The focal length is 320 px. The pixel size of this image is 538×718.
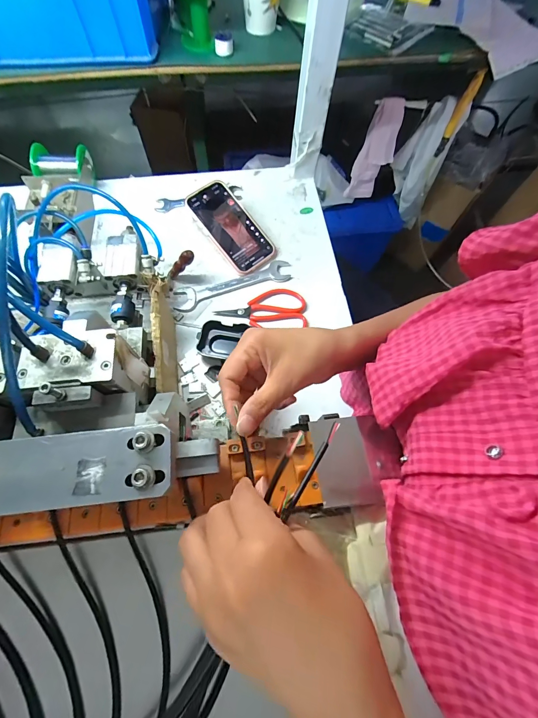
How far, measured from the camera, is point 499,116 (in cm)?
117.9

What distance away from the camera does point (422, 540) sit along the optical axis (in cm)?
21.2

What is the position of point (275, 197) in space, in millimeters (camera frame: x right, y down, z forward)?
(7, -289, 541)

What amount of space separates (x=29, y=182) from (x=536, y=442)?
2.037 feet

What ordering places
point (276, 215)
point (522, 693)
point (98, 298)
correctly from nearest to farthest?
point (522, 693) < point (98, 298) < point (276, 215)

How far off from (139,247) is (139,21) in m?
0.34

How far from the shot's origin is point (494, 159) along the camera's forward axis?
0.95 meters

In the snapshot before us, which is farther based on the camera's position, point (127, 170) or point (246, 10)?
point (127, 170)

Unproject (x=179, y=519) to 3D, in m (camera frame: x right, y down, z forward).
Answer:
(-0.071, 0.119, 0.257)

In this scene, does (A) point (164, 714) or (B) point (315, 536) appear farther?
(A) point (164, 714)

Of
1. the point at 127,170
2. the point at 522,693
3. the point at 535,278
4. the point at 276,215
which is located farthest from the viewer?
the point at 127,170

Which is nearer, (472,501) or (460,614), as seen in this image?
(460,614)

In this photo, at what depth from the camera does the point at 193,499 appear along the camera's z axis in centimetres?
25.9

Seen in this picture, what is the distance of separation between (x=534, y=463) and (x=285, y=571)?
140 mm

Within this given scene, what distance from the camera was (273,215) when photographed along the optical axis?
0.52m

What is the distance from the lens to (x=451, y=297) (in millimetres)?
265

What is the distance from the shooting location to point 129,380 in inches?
10.52

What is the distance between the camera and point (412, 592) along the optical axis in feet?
0.70

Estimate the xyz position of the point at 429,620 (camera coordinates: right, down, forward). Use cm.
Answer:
(9.0, 14.6, 20.8)

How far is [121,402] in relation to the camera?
9.91 inches

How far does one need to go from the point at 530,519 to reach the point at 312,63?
19.83 inches

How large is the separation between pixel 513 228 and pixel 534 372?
0.11 metres

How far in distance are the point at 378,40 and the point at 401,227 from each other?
62.2cm
